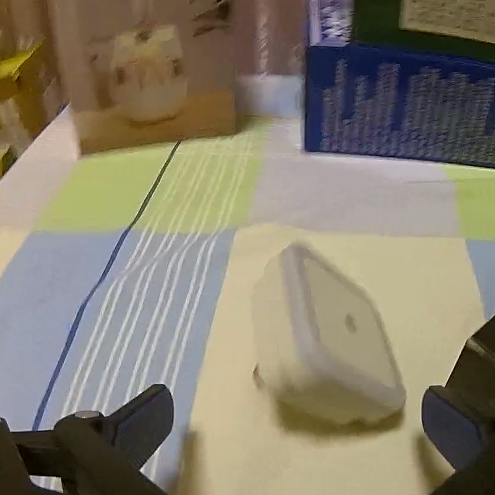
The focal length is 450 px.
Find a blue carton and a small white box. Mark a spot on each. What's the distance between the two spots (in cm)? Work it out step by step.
Blue carton: at (372, 100), depth ≈ 30.9 cm
Small white box: at (326, 358), depth ≈ 14.6 cm
Difference in the image plane ≈ 16.5 cm
Depth difference = 30.9 - 14.6 = 16.3 cm
Straight-line distance = √(difference in the image plane² + depth difference²) = √(16.5² + 16.3²) = 23.2 cm
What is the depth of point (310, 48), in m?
0.283
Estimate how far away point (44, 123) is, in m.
0.752
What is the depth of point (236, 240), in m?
0.266
